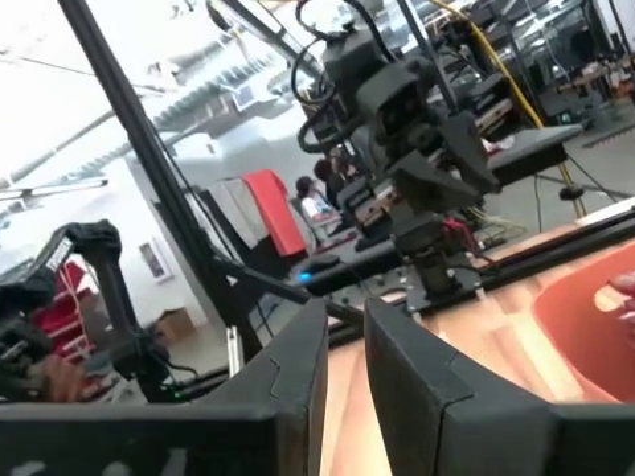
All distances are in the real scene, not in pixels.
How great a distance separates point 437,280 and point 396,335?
26.00 inches

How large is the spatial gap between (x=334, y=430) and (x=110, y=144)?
4.77 metres

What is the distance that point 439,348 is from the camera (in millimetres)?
77

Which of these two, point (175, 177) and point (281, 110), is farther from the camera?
point (281, 110)

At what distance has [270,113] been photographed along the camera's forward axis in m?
4.90

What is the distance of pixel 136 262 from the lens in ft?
15.70

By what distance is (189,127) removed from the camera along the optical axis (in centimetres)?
484.5

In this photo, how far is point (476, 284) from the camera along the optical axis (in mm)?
690

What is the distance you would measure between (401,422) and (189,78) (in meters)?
5.09

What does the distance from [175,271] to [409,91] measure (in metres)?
4.81

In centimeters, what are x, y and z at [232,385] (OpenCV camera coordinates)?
(-1.3, 2.2, 6.3)

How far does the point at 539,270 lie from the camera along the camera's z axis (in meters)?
0.67

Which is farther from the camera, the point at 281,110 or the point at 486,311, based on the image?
the point at 281,110

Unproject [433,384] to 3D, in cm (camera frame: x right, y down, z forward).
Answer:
(1.7, 2.2, 6.5)

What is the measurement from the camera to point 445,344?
80mm

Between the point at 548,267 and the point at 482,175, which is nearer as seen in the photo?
the point at 482,175

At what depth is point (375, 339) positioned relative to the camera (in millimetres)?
94

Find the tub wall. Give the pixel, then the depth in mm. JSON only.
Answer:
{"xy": [603, 345], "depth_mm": 331}
